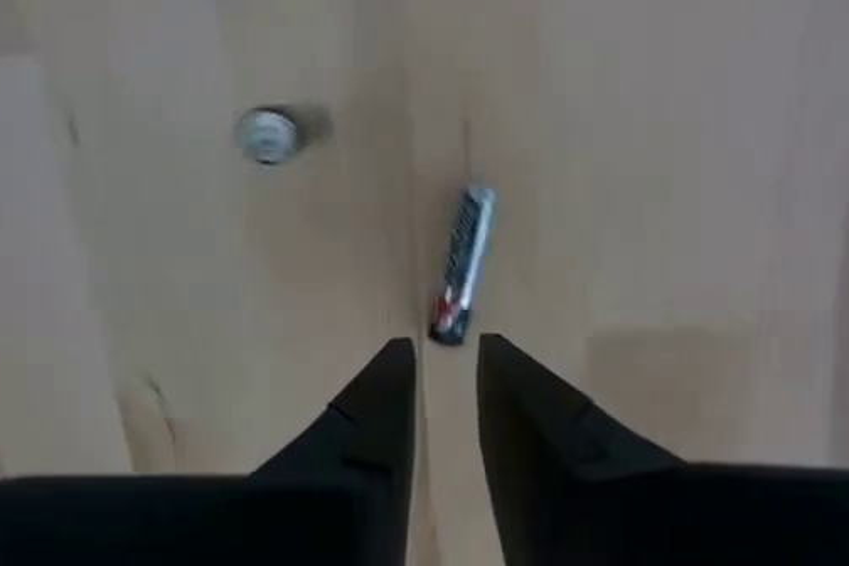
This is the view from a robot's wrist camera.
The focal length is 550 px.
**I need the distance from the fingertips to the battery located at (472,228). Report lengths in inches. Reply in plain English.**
I estimate 1.7 in.

